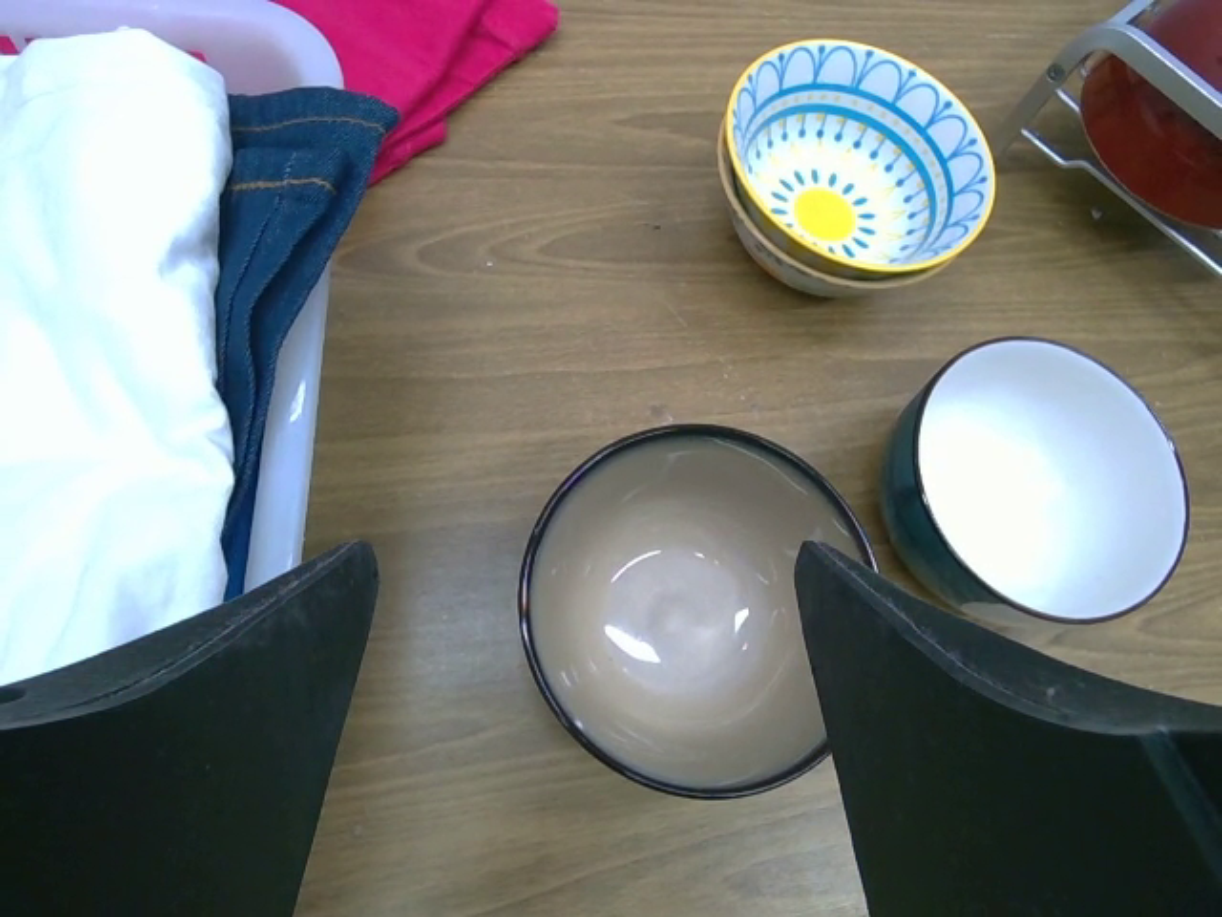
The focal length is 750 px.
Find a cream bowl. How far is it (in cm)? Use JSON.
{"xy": [659, 619], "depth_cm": 30.2}
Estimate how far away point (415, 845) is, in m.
0.273
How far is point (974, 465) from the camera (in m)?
0.324
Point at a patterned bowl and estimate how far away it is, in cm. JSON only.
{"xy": [863, 163], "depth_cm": 36.5}
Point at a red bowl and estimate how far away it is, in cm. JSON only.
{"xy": [1159, 153], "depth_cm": 33.8}
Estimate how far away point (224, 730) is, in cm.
9.4
